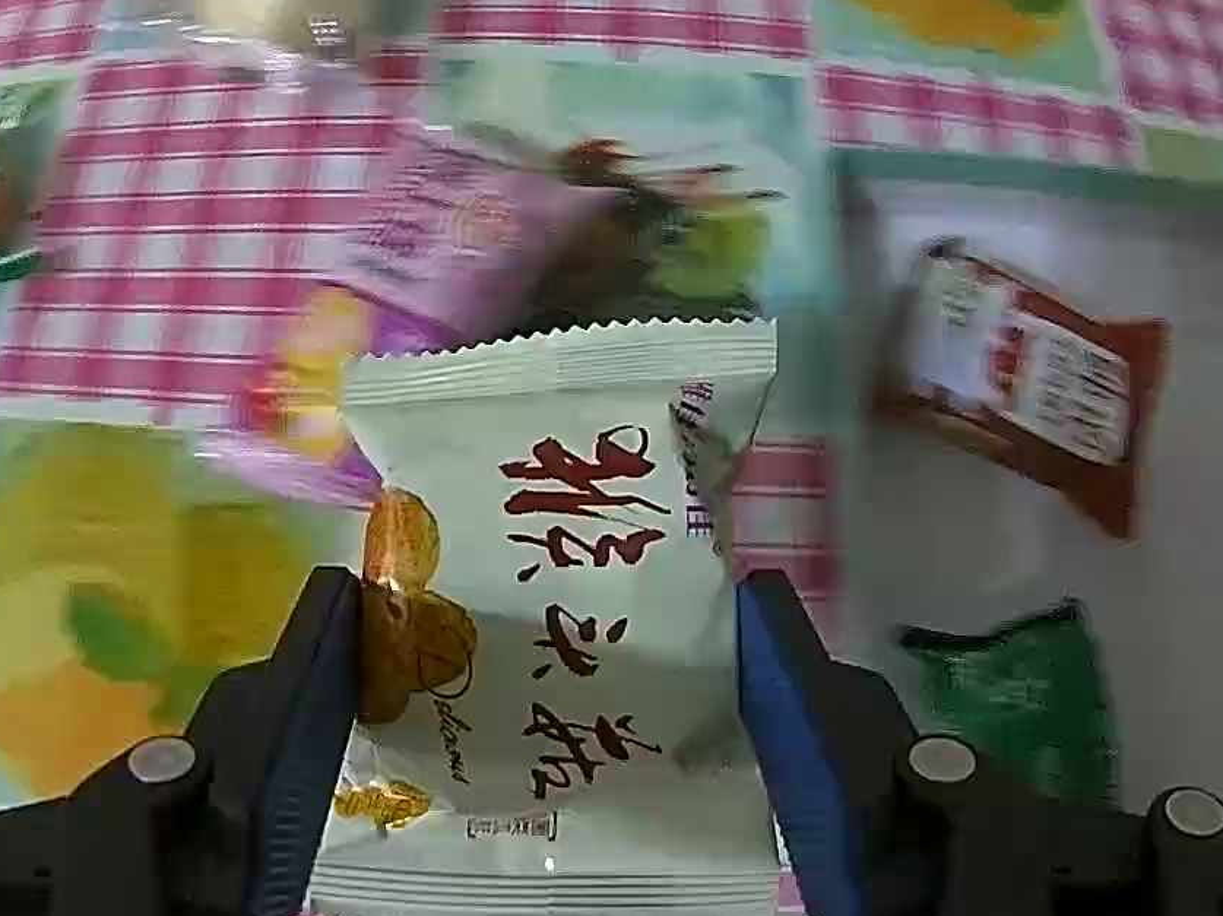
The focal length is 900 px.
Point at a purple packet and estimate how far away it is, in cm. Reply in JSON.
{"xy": [459, 237], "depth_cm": 21.0}
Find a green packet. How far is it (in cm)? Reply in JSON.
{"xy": [1020, 693], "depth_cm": 17.2}
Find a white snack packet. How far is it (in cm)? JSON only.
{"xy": [548, 685], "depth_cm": 11.1}
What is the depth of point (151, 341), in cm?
23.9
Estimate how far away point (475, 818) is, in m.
0.109
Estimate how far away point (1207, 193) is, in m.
0.227
